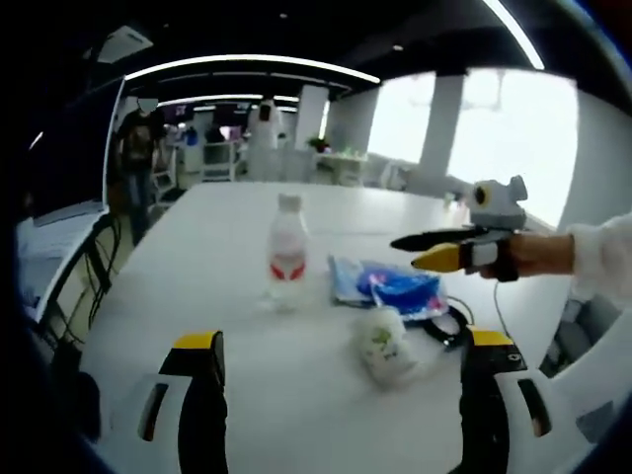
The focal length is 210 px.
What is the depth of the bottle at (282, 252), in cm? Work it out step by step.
Real size ≈ 4.9 cm
Opposite edges: (269, 252), (306, 252)
Size in the image = 306 − 269 = 37 px
Distance = focal length × real size / size in the image = 210 × 4.9 / 37 = 27.8 cm
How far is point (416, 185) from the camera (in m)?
3.079
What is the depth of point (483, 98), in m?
1.732
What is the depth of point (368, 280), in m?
0.394
